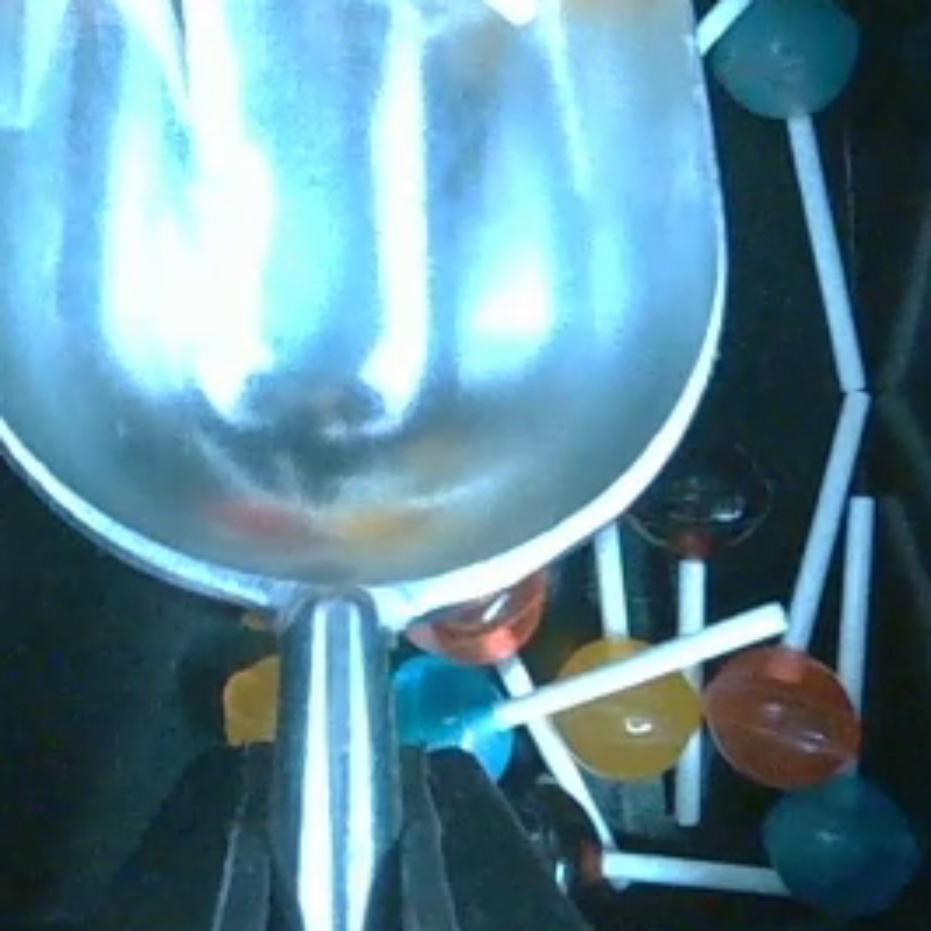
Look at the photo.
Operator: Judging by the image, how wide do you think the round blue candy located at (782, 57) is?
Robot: about 14 mm
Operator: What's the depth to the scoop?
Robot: about 116 mm
